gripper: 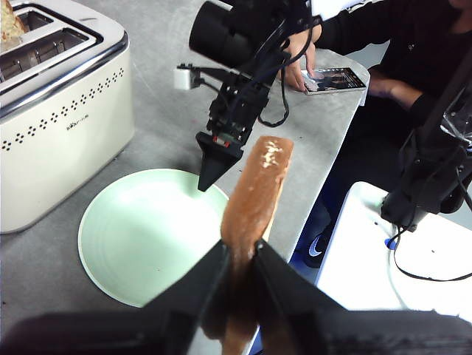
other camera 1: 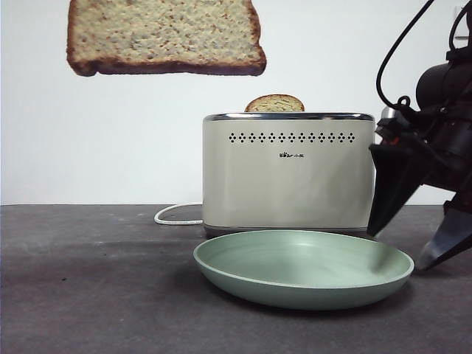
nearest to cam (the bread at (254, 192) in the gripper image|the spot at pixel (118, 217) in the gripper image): bread at (254, 192) in the gripper image
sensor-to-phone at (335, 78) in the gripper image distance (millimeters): 784
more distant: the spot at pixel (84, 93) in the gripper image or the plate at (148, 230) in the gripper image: plate at (148, 230) in the gripper image
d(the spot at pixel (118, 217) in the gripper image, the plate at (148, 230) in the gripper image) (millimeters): 43
